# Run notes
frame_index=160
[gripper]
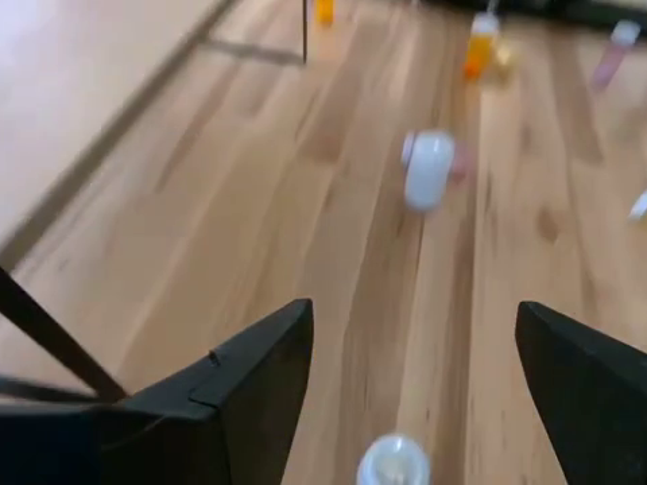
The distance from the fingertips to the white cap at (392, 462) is 180 mm.
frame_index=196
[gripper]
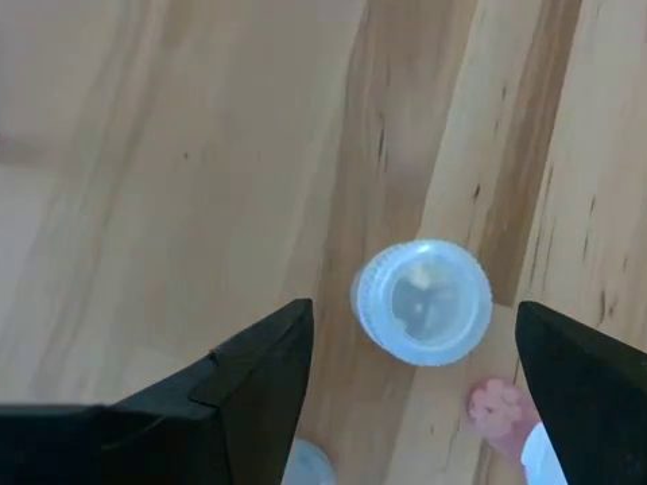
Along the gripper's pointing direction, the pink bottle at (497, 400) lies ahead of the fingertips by 40 mm.
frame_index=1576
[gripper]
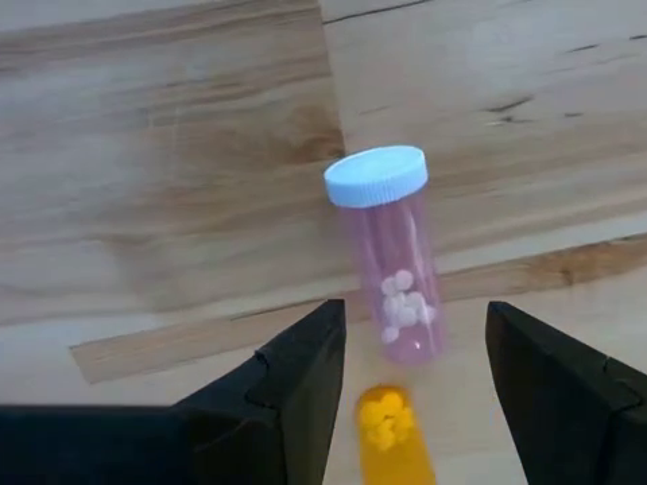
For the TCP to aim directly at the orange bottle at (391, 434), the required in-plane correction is 8 mm to the left and 58 mm down.
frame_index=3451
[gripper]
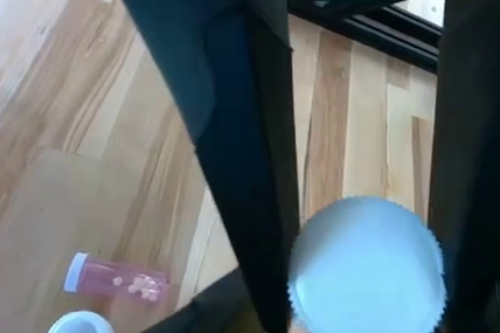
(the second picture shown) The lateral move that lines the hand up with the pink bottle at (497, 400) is 33 mm to the right.
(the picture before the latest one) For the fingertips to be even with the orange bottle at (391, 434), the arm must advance 23 mm.
